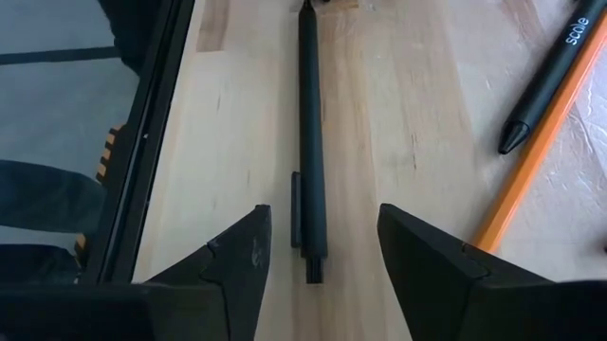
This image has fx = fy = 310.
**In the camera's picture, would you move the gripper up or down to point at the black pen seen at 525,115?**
up

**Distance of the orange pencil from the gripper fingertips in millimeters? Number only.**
62

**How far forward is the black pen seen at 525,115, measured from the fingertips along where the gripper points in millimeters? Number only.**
30

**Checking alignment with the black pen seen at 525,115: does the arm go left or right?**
right

